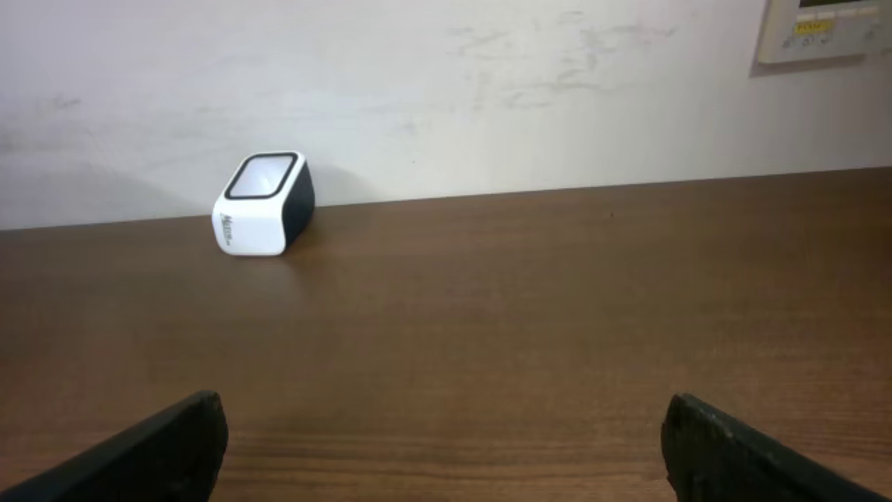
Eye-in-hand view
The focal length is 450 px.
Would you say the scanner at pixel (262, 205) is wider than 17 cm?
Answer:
nope
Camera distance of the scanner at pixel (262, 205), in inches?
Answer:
Roughly 20.0 in.
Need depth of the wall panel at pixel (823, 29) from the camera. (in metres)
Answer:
It's roughly 0.505 m from the lens.
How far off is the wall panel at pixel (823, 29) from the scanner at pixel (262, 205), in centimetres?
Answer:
I'd say 66.2 cm.
